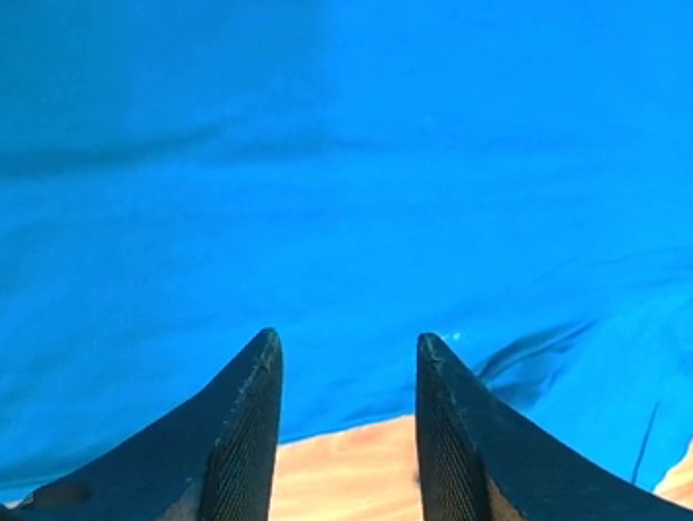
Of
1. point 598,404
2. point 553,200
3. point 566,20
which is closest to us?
point 566,20

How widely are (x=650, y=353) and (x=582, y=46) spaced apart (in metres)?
0.166

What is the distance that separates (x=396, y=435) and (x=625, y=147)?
14.7 centimetres

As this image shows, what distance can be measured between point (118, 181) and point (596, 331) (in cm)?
21.8

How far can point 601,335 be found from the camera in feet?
1.117

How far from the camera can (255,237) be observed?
0.245 meters

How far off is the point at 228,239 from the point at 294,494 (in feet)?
0.388

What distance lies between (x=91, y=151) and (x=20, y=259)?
37 mm

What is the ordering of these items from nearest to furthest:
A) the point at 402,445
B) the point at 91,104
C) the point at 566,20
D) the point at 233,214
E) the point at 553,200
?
the point at 91,104
the point at 233,214
the point at 566,20
the point at 553,200
the point at 402,445

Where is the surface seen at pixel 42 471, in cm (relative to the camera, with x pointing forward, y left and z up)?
(24.8, 9.8, -6.8)

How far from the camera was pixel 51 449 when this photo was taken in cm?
24.6

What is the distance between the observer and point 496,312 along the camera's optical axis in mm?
306

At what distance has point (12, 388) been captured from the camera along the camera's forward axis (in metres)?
0.231

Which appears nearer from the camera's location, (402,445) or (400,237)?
(400,237)

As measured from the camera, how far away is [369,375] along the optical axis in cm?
29.1

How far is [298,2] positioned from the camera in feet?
0.714

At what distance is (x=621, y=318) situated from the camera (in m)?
0.342

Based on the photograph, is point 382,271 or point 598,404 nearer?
point 382,271

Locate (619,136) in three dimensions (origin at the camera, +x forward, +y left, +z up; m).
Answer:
(0.295, -0.106, 0.048)

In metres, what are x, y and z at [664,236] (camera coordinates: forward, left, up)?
(0.332, -0.139, 0.011)

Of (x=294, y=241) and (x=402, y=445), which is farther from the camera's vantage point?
(x=402, y=445)

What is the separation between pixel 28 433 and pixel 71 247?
64mm

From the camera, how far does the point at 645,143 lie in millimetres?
303
